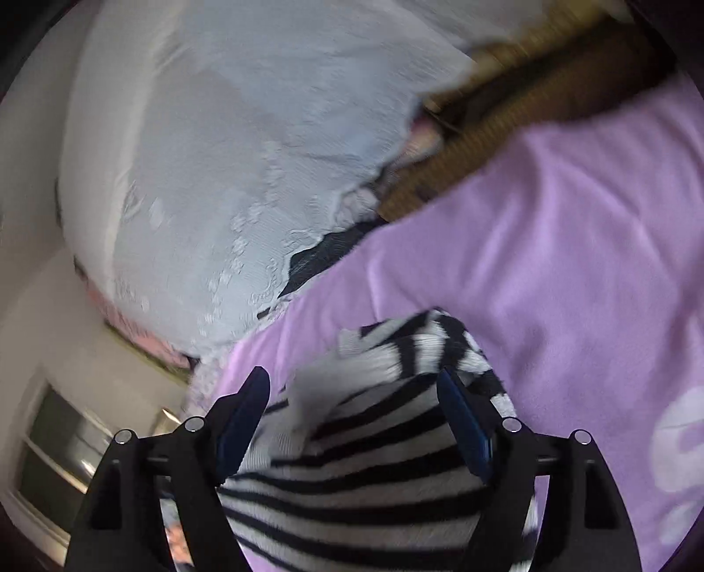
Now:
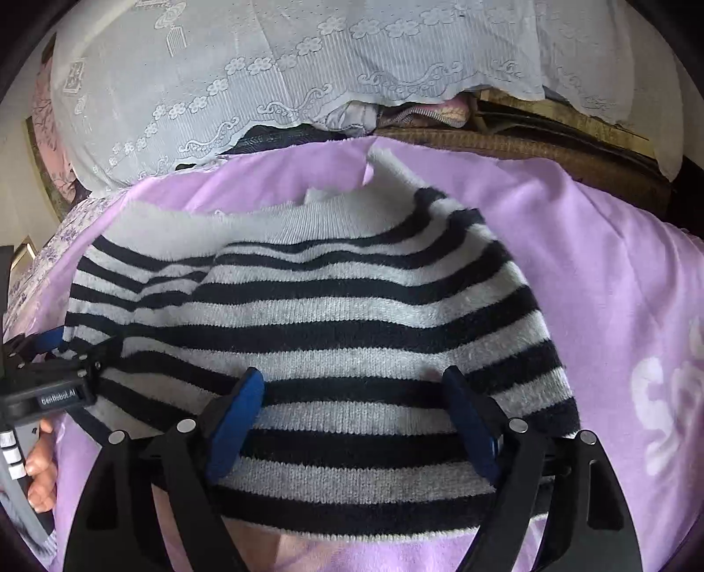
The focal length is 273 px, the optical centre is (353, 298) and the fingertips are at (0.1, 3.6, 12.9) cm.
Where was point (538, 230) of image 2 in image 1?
[526, 281]
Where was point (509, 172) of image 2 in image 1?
[488, 199]
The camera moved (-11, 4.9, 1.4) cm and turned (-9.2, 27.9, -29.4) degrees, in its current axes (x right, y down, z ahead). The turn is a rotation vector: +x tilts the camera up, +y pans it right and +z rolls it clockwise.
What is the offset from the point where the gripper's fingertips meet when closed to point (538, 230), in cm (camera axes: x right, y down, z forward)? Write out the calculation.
In image 1: (526, 281)
Lens distortion: too large to triangulate
Depth by eye ≈ 16.5 cm
Right of the camera ≈ 13.8 cm
Down from the camera ≈ -5.1 cm
From the fingertips = (right, down, depth) - fingertips = (13.8, -5.1, 16.5) - (0.1, 3.6, 12.9) = (13.7, -8.7, 3.6) cm
Would closing now pinch that exact spot? no
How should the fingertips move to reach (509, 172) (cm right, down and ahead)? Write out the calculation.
In image 1: (488, 199)
Lens distortion: too large to triangulate
Depth by eye ≈ 21.6 cm
Right of the camera ≈ 15.4 cm
Down from the camera ≈ -12.5 cm
From the fingertips = (right, down, depth) - fingertips = (15.4, -12.5, 21.6) - (0.1, 3.6, 12.9) = (15.3, -16.1, 8.7) cm
Would closing now pinch that exact spot? no
